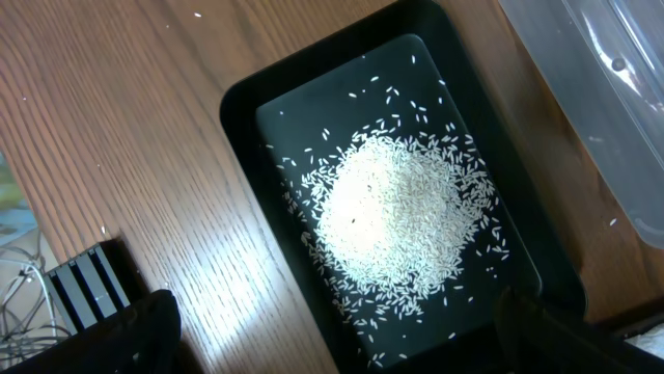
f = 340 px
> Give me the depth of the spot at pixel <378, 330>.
11.2 in
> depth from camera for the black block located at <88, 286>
11.2 in
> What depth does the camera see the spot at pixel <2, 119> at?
12.1 in
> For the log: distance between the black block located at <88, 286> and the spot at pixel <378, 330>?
9.8 in
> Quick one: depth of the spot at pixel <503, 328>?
3.5 in
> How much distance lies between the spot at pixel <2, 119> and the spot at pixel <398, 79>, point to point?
14.2 in
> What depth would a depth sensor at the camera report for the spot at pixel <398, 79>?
11.1 in
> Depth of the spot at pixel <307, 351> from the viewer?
11.4 in
